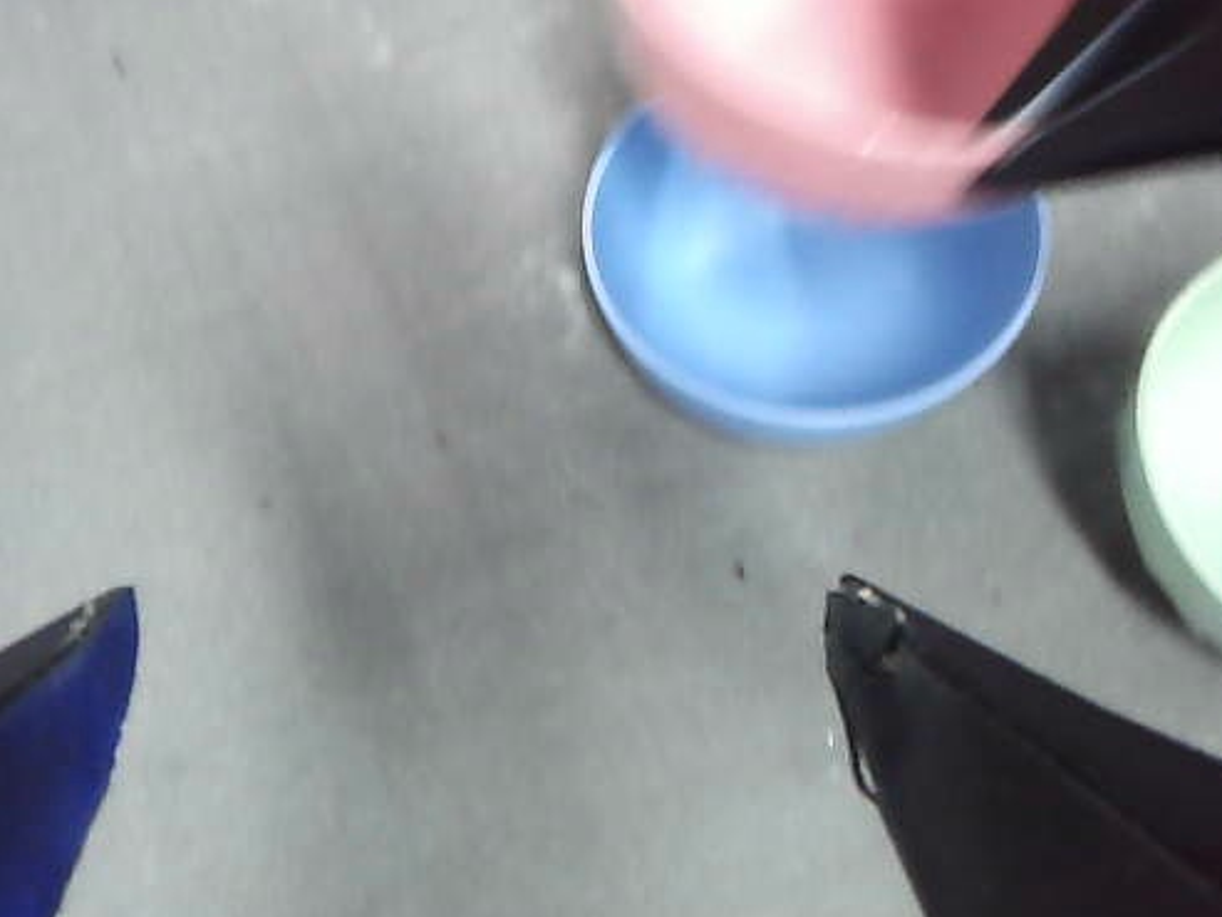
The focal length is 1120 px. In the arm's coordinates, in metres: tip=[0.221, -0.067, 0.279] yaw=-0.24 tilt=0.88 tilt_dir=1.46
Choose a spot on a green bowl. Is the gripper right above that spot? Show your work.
Green bowl: at (1191, 425)
Going straight down, the gripper lands at: (620, 880)
Error right in the picture ≈ 0.205 m
Error up in the picture ≈ 0.139 m
Picture right, in the arm's axes = (cos(yaw), sin(yaw)) = (cos(-0.24), sin(-0.24)) = (0.971, -0.238)
Picture up, in the arm's axes = (-sin(yaw), cos(yaw)) = (0.238, 0.971)
Move = error right × picture right + error up × picture up = 0.205 × (0.971, -0.238) + 0.139 × (0.238, 0.971) = (0.232, 0.086) m
Target = tip + move = (0.221, -0.067) + (0.232, 0.086) = (0.453, 0.019) m
Distance to move = √(0.232² + 0.086²) = 0.247 m
Lined up (within 0.02 m)? 0.247 ≥ 0.02, so no
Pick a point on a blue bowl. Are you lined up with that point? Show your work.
Blue bowl: at (789, 325)
Going straight down, the gripper lands at: (620, 880)
Error right in the picture ≈ 0.078 m
Error up in the picture ≈ 0.193 m
Picture right, in the arm's axes = (cos(yaw), sin(yaw)) = (cos(-0.24), sin(-0.24)) = (0.971, -0.238)
Picture up, in the arm's axes = (-sin(yaw), cos(yaw)) = (0.238, 0.971)
Move = error right × picture right + error up × picture up = 0.078 × (0.971, -0.238) + 0.193 × (0.238, 0.971) = (0.122, 0.169) m
Target = tip + move = (0.221, -0.067) + (0.122, 0.169) = (0.343, 0.102) m
Distance to move = √(0.122² + 0.169²) = 0.208 m
Lined up (within 0.02 m)? 0.208 ≥ 0.02, so no
